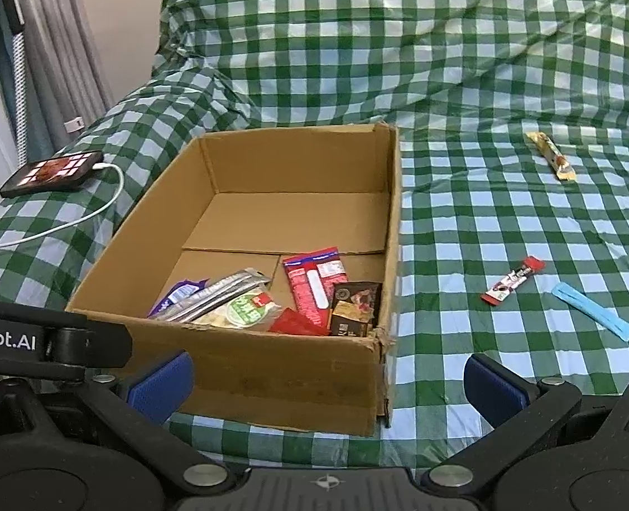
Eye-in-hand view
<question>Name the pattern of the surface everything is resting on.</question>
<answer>Green and white checks</answer>
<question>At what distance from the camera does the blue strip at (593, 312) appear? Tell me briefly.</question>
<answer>Looks like 375 millimetres.</answer>
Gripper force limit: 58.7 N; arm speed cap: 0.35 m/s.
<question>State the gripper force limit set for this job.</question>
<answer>The gripper force limit is 58.7 N.</answer>
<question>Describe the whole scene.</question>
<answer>An open cardboard box holding several colorful packets sits on a green and white checked cloth. Three small wrapped items lie on the cloth to the right, and a phone with a white cable plugged in is at the left. Dark gripper parts with blue pads show along the bottom edge.</answer>
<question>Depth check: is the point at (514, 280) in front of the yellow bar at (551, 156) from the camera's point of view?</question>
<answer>Yes</answer>
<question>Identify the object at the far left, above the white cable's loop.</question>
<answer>It is a phone with its screen lit up.</answer>
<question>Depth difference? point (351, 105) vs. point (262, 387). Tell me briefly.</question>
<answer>About 416 millimetres.</answer>
